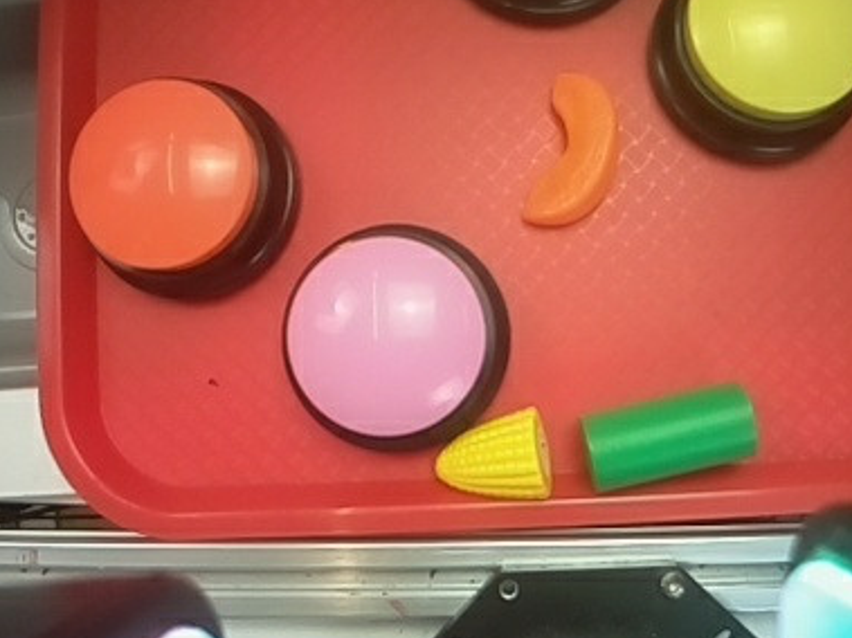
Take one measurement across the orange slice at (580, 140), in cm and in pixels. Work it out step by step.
Real span ≈ 6.0 cm
Endpoints: (561, 225), (595, 81)
Span in the image = √((595 - 561)² + (225 - 81)²) = 148 px
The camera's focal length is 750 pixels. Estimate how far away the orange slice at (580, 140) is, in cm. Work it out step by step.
Distance = focal length × real span / span in the image = 750 × 6.0 / 148 = 30.4 cm
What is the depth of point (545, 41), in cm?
29.8
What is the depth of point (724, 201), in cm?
29.6
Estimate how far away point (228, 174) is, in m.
0.26
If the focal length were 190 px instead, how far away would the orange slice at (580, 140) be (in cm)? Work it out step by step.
Distance = focal length × real span / span in the image = 190 × 6.0 / 148 = 7.7 cm
